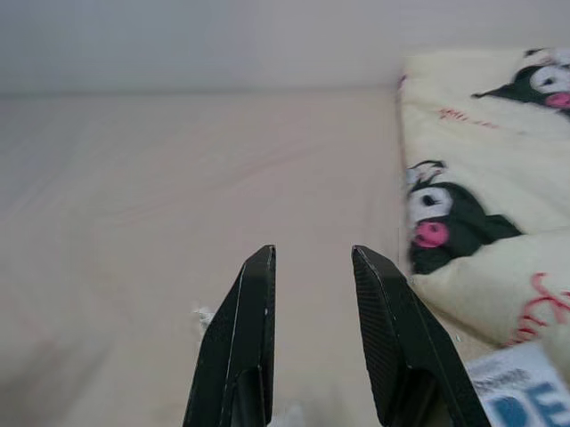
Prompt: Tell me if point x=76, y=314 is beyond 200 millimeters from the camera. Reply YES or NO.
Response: YES

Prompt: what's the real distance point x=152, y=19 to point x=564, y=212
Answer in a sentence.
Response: They're about 905 millimeters apart.

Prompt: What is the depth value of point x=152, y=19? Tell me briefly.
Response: 856 millimeters or so.

